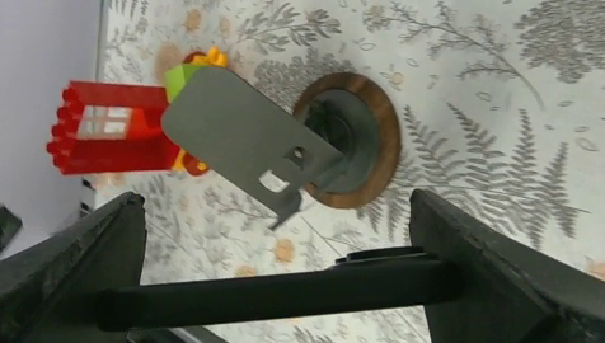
distant one of the spot at pixel 604,13, the spot at pixel 275,168: The spot at pixel 275,168.
the spot at pixel 553,0 z-depth: 29 centimetres.
estimated depth of the spot at pixel 17,26: 61 centimetres.
estimated depth of the spot at pixel 373,27: 36 centimetres.
the spot at pixel 384,32 z distance from camera: 36 centimetres.
